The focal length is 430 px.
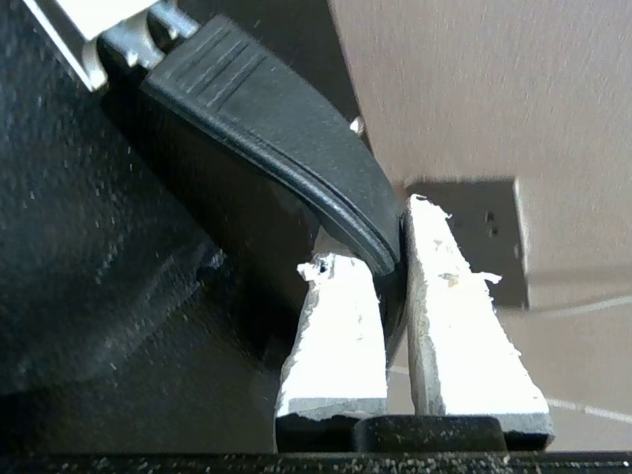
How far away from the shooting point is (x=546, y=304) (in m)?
0.406

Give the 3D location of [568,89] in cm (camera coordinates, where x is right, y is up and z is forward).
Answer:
(15.7, 9.2, 25.2)

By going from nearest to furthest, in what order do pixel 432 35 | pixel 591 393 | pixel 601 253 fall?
pixel 432 35
pixel 601 253
pixel 591 393

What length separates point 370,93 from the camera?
0.310 m

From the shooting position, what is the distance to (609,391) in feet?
1.576

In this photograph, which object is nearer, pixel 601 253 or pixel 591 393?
pixel 601 253

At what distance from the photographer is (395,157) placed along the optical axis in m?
0.345

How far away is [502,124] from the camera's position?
0.287m

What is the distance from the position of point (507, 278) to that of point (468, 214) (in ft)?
0.295

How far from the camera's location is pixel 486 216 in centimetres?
35.4

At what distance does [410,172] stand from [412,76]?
0.086 m

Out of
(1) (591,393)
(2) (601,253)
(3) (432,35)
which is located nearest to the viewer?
(3) (432,35)

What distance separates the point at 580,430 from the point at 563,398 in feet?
0.288

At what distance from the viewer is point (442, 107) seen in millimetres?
296

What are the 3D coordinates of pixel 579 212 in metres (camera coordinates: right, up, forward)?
(0.205, 0.019, 0.313)

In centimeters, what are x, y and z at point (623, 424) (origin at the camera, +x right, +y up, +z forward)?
(40.5, -24.8, 52.4)

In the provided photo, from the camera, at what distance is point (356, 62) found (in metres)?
0.296

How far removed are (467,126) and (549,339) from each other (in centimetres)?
28.4

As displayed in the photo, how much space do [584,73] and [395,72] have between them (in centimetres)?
11.8

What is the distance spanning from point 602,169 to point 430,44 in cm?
14.9

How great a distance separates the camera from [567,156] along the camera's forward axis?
28.4 cm

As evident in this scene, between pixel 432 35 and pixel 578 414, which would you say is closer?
pixel 432 35

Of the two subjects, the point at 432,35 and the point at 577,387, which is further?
the point at 577,387
